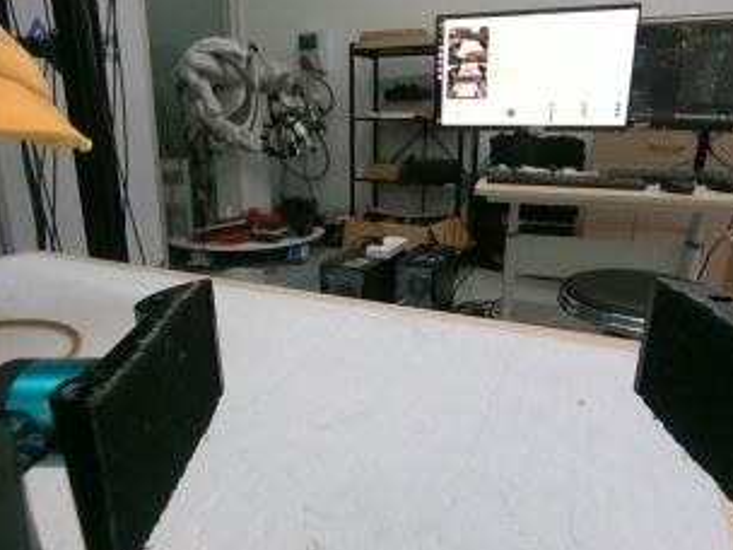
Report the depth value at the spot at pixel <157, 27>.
317.4 cm

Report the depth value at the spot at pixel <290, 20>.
359.4 cm

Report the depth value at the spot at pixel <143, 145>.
237.1 cm

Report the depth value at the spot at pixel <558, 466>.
28.2 cm

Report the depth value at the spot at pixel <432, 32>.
322.3 cm

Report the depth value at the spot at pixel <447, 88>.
177.7 cm

